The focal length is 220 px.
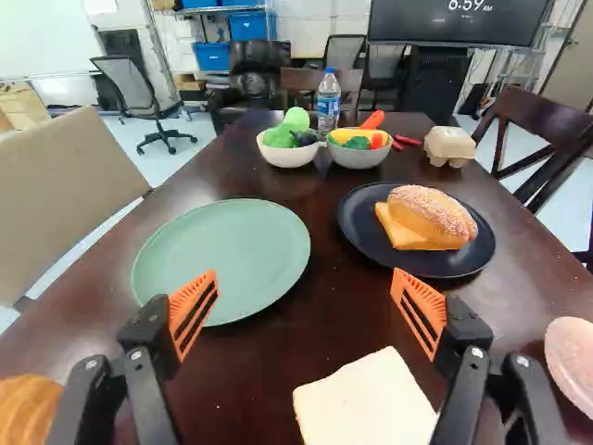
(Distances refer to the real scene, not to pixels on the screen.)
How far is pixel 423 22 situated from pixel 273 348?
128.80 inches

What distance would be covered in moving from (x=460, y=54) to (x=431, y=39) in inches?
14.34

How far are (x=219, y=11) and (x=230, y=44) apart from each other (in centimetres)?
32.9

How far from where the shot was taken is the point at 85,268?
1.083 ft

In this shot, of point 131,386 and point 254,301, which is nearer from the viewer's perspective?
point 131,386

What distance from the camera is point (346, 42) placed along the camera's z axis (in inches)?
85.19

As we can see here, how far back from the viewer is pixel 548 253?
1.121 feet

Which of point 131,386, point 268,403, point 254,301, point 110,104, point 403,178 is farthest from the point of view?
point 110,104

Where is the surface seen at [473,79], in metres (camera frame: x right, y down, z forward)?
(2.324, -2.122, 3.007)

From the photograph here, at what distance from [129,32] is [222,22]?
59.73 inches

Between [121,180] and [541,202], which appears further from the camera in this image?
[121,180]

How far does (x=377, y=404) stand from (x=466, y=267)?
0.229 m

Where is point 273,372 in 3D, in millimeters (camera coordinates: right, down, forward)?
(-33, 145, 227)

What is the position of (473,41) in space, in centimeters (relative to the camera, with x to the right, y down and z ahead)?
(172.9, -197.3, 220.8)

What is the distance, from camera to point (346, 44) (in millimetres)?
2215

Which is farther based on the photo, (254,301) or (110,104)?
(110,104)

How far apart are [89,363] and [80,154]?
0.669m

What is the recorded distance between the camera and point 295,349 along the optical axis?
0.244 metres

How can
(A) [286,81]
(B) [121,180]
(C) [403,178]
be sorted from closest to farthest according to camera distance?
(C) [403,178], (B) [121,180], (A) [286,81]

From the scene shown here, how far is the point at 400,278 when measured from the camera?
0.169 m

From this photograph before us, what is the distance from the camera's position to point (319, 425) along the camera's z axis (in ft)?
0.590

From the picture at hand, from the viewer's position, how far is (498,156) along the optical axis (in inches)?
27.97

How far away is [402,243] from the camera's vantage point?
0.341m
